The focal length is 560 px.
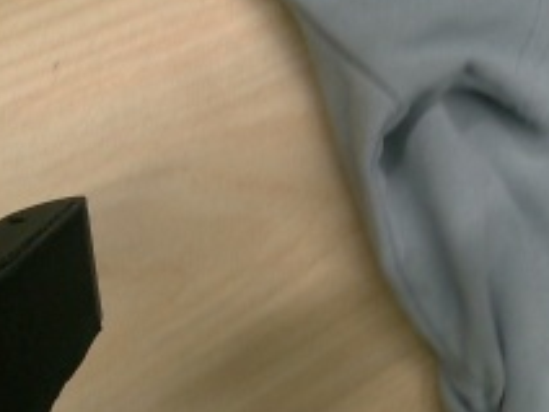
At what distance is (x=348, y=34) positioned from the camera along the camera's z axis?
0.438ft

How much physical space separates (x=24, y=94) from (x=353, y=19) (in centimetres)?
8.4

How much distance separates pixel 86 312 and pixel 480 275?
3.23 inches

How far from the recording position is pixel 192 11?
5.84 inches

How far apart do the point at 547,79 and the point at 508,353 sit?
0.070 m

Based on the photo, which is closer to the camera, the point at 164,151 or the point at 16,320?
the point at 16,320

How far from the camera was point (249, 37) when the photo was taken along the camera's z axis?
14.7 centimetres

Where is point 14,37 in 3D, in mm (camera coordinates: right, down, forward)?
(-66, -43, 146)

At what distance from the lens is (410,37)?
0.436 feet

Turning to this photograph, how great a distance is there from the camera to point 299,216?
5.48 inches

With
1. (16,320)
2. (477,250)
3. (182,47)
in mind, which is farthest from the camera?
(182,47)

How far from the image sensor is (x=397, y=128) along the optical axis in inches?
5.06

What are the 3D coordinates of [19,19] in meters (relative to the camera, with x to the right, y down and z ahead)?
(-0.065, -0.048, 0.147)

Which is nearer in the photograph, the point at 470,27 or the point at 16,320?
the point at 16,320

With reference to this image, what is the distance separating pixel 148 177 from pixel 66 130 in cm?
2.4

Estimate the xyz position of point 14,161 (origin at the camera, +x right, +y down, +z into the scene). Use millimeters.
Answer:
(-63, -11, 141)

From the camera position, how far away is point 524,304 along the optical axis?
122 mm

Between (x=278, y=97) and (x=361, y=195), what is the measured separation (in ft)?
0.113

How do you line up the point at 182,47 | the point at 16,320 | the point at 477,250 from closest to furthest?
the point at 16,320 < the point at 477,250 < the point at 182,47

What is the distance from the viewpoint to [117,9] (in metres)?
0.148

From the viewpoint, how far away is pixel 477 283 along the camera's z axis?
0.122 m

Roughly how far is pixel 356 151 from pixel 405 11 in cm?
3.8
